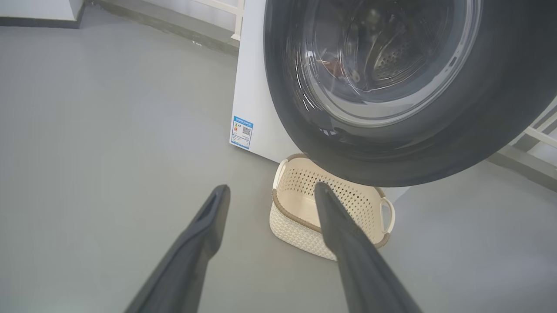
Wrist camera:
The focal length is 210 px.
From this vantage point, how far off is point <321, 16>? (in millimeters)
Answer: roughly 426 millimeters
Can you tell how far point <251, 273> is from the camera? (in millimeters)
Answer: roughly 451 millimeters
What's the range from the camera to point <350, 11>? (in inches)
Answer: roughly 16.4 inches
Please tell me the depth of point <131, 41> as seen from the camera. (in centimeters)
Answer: roughly 109.9 centimeters
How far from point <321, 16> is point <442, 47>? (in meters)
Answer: roughly 0.237 meters
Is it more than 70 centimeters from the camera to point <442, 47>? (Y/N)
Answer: N
